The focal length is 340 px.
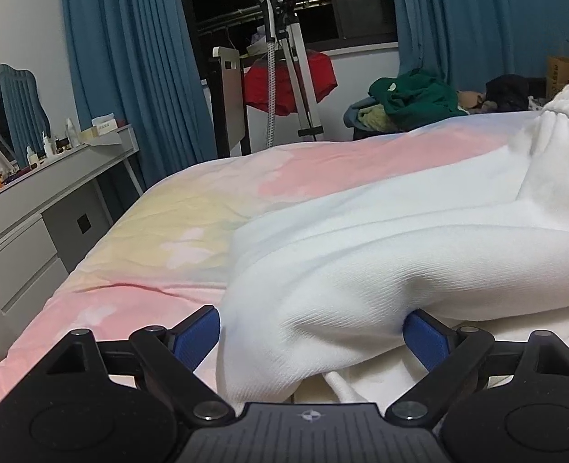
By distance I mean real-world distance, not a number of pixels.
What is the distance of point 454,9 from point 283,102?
3.626ft

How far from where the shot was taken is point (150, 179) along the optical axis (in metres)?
1.96

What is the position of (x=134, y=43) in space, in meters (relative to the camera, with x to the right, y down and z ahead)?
(-0.898, -1.089, 1.636)

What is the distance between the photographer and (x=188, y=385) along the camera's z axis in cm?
7.1

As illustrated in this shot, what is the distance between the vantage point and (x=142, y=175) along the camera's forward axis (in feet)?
6.41

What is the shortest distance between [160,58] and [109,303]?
177.6cm

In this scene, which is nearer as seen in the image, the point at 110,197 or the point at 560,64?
the point at 560,64

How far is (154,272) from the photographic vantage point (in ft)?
1.19

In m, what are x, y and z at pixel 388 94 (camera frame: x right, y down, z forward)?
(0.437, -0.590, 1.331)

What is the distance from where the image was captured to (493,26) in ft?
4.52

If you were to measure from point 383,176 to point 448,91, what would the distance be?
1189 mm

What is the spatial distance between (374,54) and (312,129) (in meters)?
0.78

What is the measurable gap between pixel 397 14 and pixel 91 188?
2.02 metres

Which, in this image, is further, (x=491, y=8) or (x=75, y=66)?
(x=75, y=66)

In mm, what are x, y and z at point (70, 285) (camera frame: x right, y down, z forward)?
(-293, 71, 393)

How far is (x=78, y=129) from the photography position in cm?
178.1

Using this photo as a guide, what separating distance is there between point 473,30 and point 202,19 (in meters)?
1.66

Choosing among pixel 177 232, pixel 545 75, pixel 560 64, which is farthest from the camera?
pixel 545 75

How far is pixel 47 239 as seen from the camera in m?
1.08

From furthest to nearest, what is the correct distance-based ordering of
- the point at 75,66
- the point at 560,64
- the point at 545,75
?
the point at 75,66, the point at 545,75, the point at 560,64

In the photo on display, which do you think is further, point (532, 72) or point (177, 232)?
point (532, 72)

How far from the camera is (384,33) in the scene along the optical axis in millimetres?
1625

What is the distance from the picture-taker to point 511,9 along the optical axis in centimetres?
129.3
